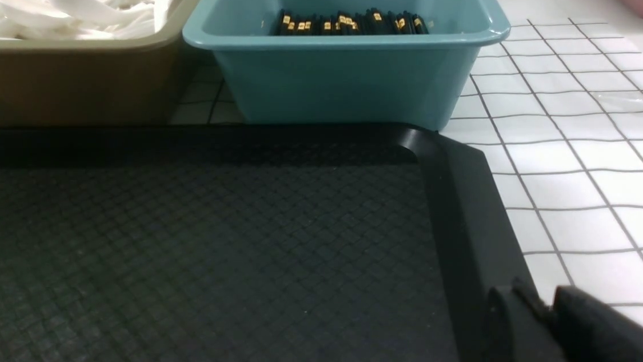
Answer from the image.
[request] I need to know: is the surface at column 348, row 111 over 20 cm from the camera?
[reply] yep
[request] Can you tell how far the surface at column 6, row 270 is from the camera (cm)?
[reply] ~31.4 cm
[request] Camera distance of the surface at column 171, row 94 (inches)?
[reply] ~16.8 in
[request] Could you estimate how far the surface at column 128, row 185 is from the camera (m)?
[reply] ~0.373 m
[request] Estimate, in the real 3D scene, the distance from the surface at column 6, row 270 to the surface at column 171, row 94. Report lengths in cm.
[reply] ~17.8 cm
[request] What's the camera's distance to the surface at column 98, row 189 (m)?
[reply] ~0.372 m
